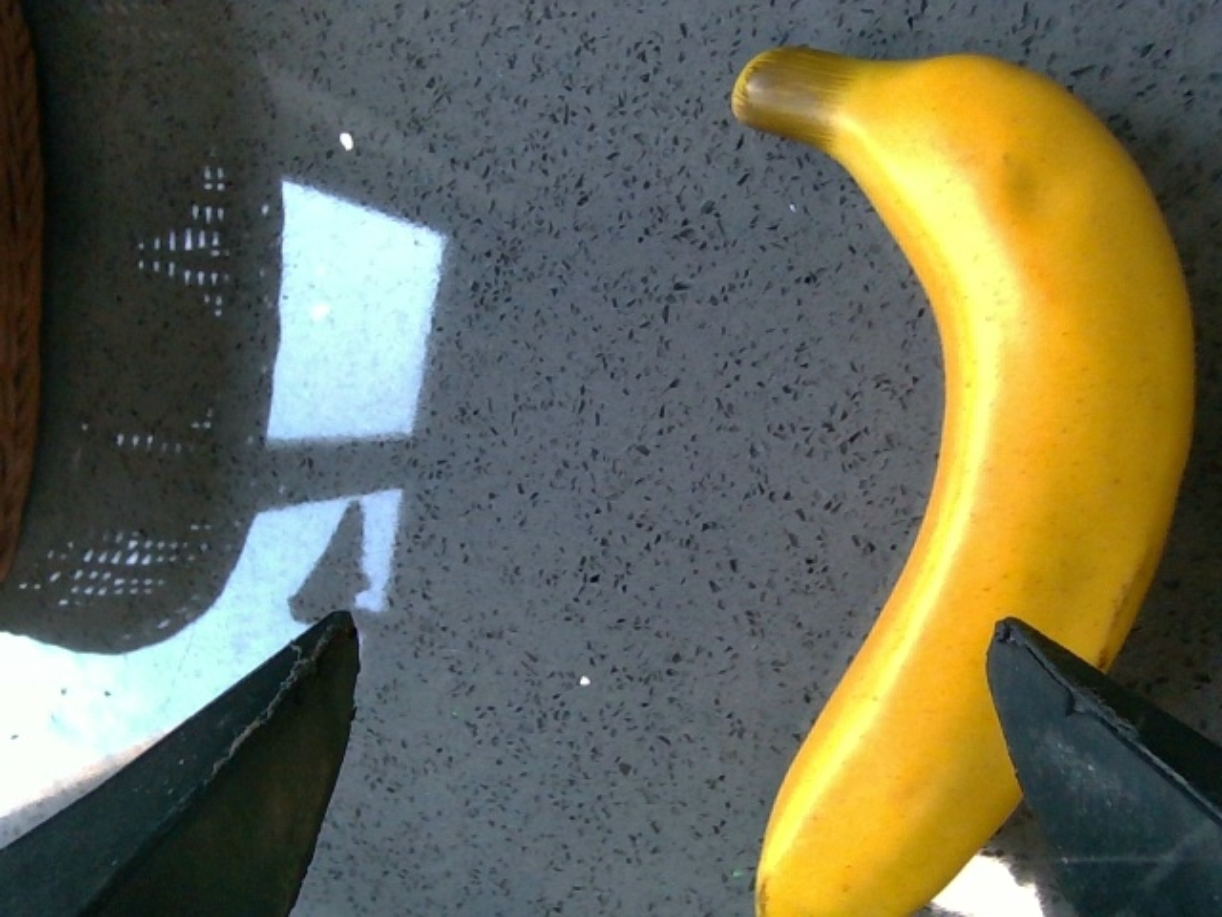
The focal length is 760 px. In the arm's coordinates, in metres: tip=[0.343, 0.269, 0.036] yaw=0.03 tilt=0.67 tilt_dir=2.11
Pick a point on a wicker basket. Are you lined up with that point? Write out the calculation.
Wicker basket: pixel (23, 415)
Going straight down, the gripper lands at: (773, 579)
Gap right in the picture ≈ -0.258 m
Gap up in the picture ≈ 0.045 m
Picture right, in the arm's axes = (cos(yaw), sin(yaw)) = (cos(0.03), sin(0.03)) = (1.000, 0.030)
Picture up, in the arm's axes = (-sin(yaw), cos(yaw)) = (-0.030, 1.000)
Move = gap right · picture right + gap up · picture up = -0.258 · (1.000, 0.030) + 0.045 · (-0.030, 1.000) = (-0.259, 0.037) m
Goal = tip + move = (0.343, 0.269) + (-0.259, 0.037) = (0.084, 0.306) m
Length of the move = √((-0.259)² + 0.037²) = 0.262 m
Lined up (within 0.02 m)? 0.262 ≥ 0.02, so no
